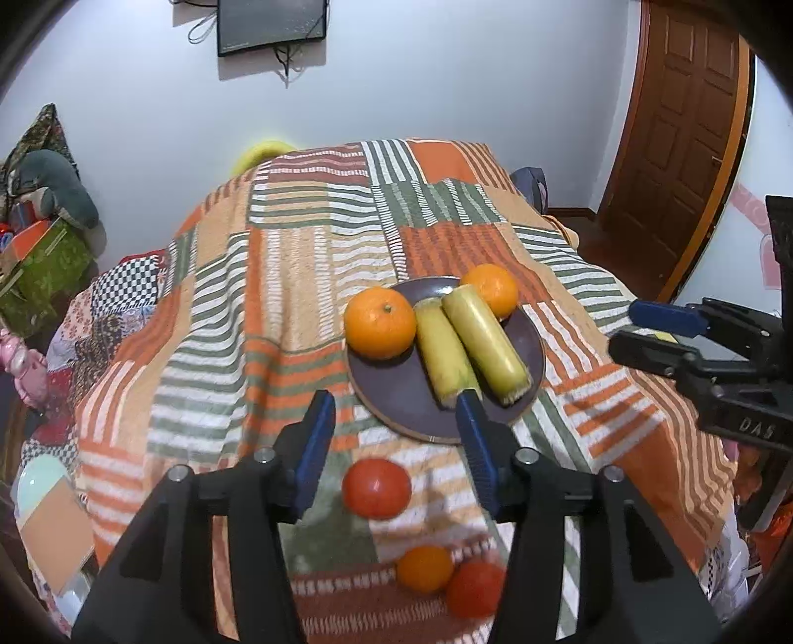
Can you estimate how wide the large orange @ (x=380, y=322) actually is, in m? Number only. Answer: 0.064
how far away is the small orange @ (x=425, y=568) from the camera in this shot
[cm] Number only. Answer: 14.2
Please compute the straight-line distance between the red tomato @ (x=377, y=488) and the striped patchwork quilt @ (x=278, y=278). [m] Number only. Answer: 0.266
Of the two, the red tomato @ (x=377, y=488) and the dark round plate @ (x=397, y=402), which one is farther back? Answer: dark round plate
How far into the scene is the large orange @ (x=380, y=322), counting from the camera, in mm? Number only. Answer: 259
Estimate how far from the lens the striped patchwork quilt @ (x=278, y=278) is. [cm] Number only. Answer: 34.5
